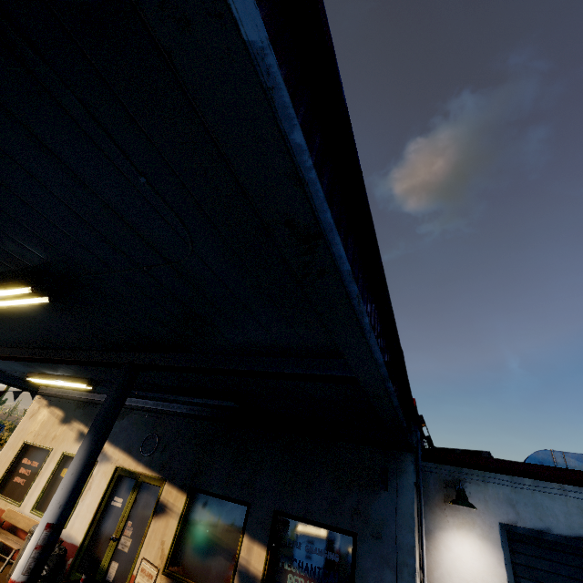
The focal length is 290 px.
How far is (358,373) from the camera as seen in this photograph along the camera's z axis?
274cm

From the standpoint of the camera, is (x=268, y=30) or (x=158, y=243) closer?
(x=268, y=30)

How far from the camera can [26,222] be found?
227cm

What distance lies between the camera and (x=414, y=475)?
591 centimetres

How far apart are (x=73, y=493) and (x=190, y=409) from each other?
4.41 meters

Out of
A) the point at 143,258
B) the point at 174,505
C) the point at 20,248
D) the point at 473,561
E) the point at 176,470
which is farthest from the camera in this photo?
the point at 176,470

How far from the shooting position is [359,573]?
5.06m

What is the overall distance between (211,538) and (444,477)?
5102 mm

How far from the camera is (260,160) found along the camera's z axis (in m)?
1.10

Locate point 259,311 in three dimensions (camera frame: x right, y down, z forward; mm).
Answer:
(-303, 183, 2730)

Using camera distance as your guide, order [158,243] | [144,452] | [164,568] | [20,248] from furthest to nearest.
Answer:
[144,452], [164,568], [20,248], [158,243]

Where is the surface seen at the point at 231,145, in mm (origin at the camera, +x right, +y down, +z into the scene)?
(-218, -535, 1066)

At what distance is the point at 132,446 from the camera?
8.32m

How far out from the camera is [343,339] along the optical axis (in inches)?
86.6

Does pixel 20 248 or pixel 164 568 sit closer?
pixel 20 248

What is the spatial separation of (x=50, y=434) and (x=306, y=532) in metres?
9.40

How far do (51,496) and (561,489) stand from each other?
1252 cm

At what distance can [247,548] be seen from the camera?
5.88m

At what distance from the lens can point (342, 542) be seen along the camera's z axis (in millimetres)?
5418

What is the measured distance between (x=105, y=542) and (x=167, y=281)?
8.43 meters

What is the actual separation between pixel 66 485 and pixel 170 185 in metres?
4.29

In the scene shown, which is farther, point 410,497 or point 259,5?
point 410,497

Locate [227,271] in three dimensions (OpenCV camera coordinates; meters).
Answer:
(-0.50, -0.16, 2.28)
